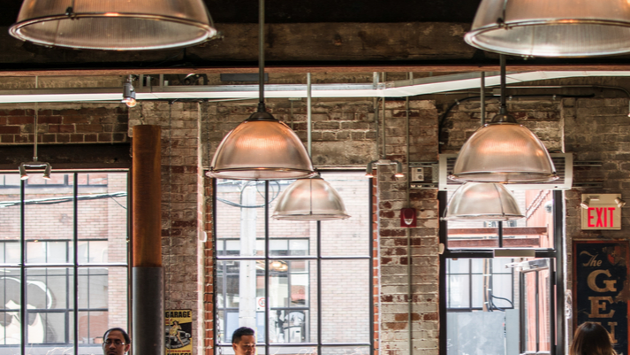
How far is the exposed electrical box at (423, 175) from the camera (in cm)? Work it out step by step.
Endpoints: (409, 175), (438, 175)
Real size ≈ 25.1 cm
Size in pixels = 438 − 409 = 29 px
Focal length ≈ 890 px
Distance = focal length × real size / size in pixels = 890 × 25.1 / 29 = 770.3 cm
